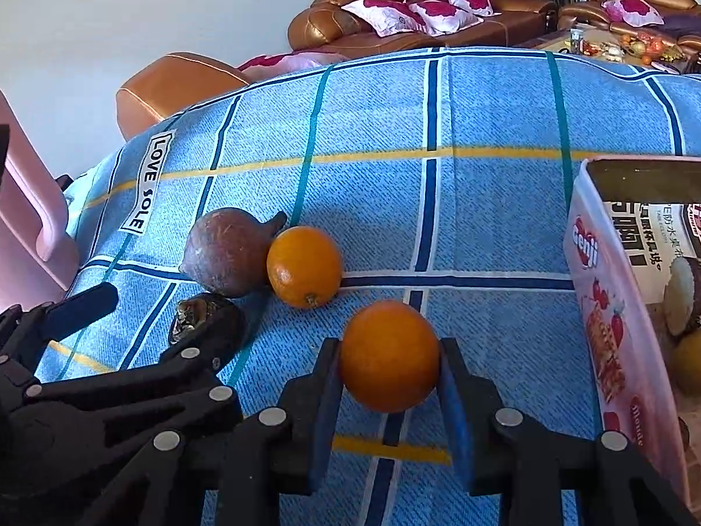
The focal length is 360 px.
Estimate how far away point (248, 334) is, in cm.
16.3
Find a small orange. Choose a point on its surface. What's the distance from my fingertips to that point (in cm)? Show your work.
Where the fingertips would meet: at (388, 354), depth ~ 12.9 cm
Small orange: at (389, 349), depth ~ 10.3 cm
Ahead = object depth - fingertip depth = 10.3 - 12.9 = -2.6 cm
Right of the fingertips ~ 0.0 cm
Down from the fingertips ~ -0.9 cm
Straight-line distance = sqrt(ahead**2 + right**2 + down**2) = sqrt((-2.6)**2 + 0.0**2 + (-0.9)**2) = 2.8 cm
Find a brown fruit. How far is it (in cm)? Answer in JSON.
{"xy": [228, 244], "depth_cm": 15.1}
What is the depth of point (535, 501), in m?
0.05
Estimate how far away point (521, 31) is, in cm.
213.0
